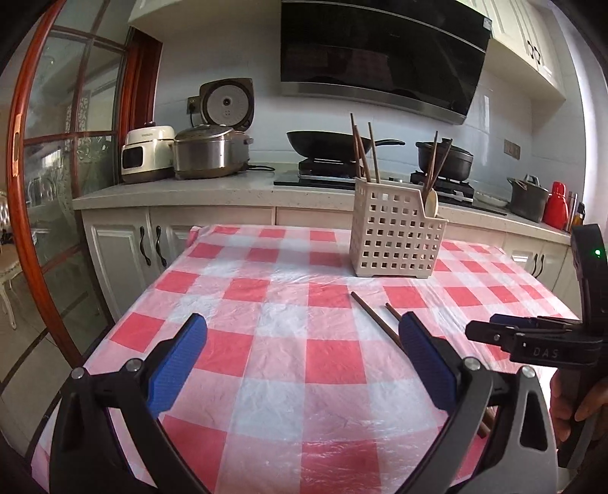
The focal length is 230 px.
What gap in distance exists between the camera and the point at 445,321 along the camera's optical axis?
10.19 inches

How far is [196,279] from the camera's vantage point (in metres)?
0.33

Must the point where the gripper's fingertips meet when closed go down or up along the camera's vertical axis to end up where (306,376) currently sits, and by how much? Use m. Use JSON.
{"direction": "down", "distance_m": 0.080}

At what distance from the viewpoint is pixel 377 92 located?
815 millimetres

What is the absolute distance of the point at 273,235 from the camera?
51.4cm

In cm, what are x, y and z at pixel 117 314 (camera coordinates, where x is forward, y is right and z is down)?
(74.2, -79.3, 27.3)

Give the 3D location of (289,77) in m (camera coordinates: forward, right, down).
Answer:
(0.791, -0.056, -0.722)

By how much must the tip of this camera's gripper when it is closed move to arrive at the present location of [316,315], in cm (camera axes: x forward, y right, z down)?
(14.4, 1.6, 4.3)

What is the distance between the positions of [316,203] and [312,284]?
0.25 m

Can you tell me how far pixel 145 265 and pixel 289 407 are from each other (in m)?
0.69

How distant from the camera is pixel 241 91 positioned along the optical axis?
81.3cm

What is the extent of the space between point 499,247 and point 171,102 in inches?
62.77

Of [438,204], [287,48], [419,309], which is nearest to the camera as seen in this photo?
[419,309]

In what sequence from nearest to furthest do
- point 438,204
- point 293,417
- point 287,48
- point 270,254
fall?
point 293,417 → point 270,254 → point 438,204 → point 287,48

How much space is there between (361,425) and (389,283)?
239 millimetres

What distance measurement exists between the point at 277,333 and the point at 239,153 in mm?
743

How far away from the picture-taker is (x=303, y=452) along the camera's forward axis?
122 mm

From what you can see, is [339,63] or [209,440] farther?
[339,63]

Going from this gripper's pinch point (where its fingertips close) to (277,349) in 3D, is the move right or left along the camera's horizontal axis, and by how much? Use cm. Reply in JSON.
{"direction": "left", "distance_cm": 2.5}

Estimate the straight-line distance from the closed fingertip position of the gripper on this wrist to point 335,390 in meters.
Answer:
0.10

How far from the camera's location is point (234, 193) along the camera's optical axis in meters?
0.53

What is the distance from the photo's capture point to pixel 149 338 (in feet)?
0.68

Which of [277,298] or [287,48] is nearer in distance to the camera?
[277,298]

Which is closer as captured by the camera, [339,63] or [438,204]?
[438,204]

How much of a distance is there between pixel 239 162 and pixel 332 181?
0.36 metres

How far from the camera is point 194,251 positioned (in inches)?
16.40

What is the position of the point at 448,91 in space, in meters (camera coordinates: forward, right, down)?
(0.733, 0.664, -0.722)
